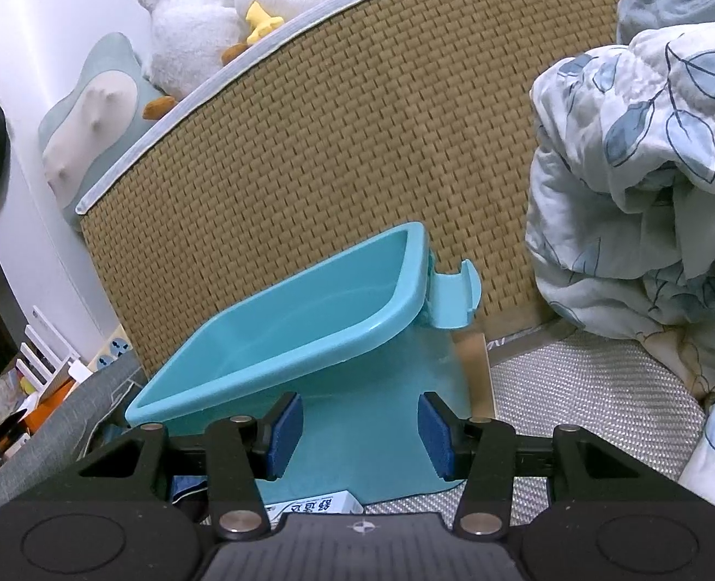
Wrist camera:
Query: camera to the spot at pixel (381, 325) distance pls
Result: Approximately 7.9 inches
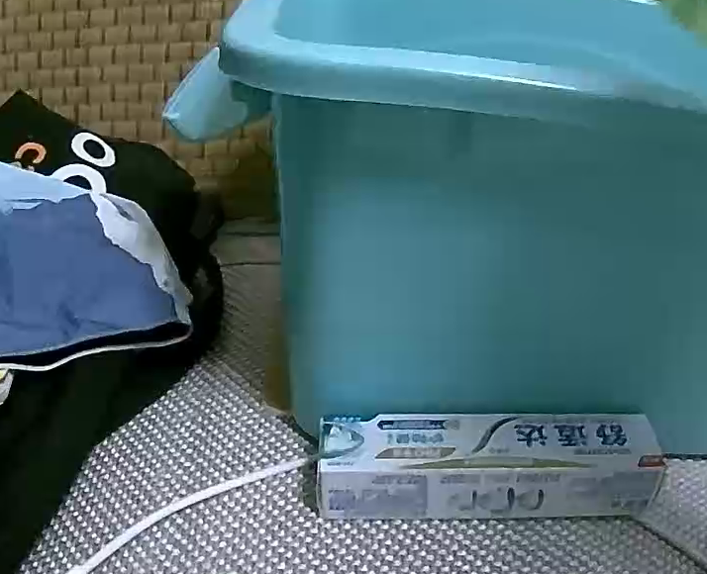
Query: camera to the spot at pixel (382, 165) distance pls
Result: Approximately 8.1 inches
